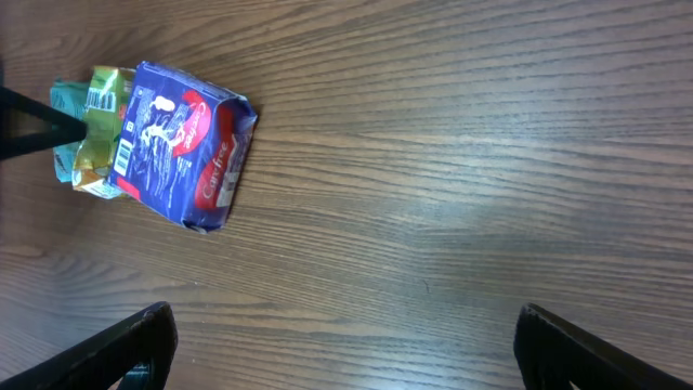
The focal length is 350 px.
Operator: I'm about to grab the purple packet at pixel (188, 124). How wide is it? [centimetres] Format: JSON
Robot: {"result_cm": 12.0}
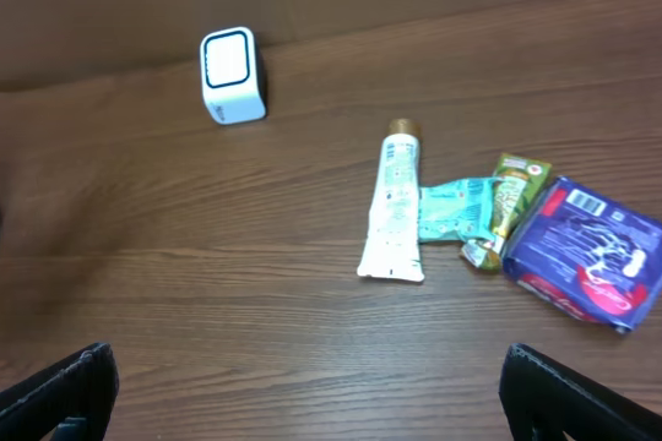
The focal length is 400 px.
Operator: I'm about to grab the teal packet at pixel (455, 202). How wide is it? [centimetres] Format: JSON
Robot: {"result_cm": 8.1}
